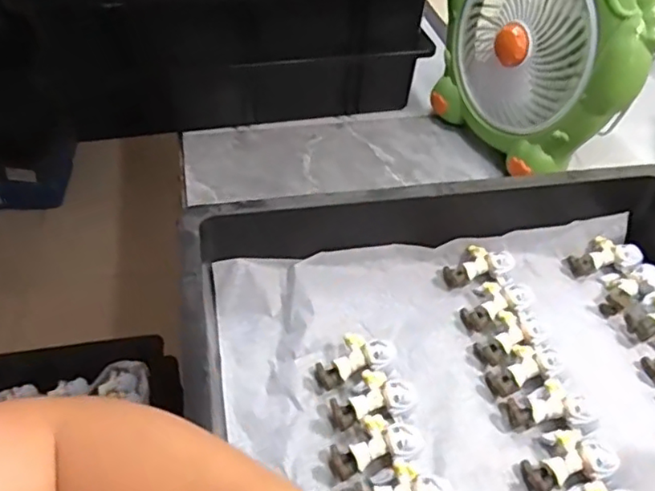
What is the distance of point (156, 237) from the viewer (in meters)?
2.051

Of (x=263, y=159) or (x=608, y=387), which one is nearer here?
(x=608, y=387)

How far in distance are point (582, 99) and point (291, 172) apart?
1.011ft

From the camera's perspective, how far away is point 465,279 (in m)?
0.519

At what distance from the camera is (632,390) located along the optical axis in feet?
1.495

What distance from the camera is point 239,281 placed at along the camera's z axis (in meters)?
0.496

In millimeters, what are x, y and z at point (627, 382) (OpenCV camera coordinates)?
(236, 108, 460)

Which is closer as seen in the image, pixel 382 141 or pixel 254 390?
pixel 254 390

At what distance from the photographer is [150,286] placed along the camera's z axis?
2110 millimetres

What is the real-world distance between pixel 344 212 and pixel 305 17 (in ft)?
0.853

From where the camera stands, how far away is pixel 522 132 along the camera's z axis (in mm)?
612

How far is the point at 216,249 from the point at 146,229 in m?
1.669

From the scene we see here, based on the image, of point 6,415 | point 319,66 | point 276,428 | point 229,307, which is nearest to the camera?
point 6,415

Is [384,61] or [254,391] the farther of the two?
[384,61]

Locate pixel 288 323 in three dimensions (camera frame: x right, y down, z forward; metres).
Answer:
(-0.032, 0.065, 0.483)

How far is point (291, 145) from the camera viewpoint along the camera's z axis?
70.6cm

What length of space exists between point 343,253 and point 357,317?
0.059 metres

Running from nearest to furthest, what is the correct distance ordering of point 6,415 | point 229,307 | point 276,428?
1. point 6,415
2. point 276,428
3. point 229,307

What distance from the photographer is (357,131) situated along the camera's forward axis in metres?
0.721

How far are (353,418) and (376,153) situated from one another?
0.360 m

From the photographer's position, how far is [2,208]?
7.741 feet

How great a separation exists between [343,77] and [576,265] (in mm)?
343

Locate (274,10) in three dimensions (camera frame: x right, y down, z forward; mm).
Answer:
(-55, -247, 615)
